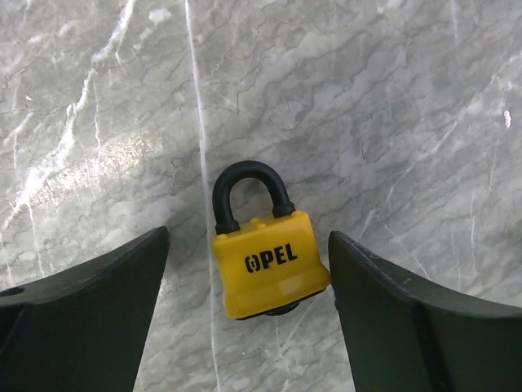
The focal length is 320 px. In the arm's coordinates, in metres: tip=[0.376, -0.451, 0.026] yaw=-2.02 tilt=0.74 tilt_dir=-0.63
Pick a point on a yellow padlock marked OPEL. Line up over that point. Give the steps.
Yellow padlock marked OPEL: at (269, 261)
Where the gripper would land: (247, 236)
Offset right in the image ≈ 0.008 m
Offset up in the image ≈ -0.006 m
Image right, in the arm's axes = (cos(yaw), sin(yaw)) = (cos(-2.02), sin(-2.02)) = (-0.434, -0.901)
Image up, in the arm's axes = (-sin(yaw), cos(yaw)) = (0.901, -0.434)
Move = offset right × image right + offset up × image up = 0.008 × (-0.434, -0.901) + (-0.006) × (0.901, -0.434) = (-0.009, -0.005) m
Target = tip + move = (0.376, -0.451) + (-0.009, -0.005) = (0.367, -0.456) m
Length of the move = √((-0.009)² + (-0.005)²) = 0.010 m
Lined up before moving (within 0.02 m)? 0.010 < 0.02, so yes
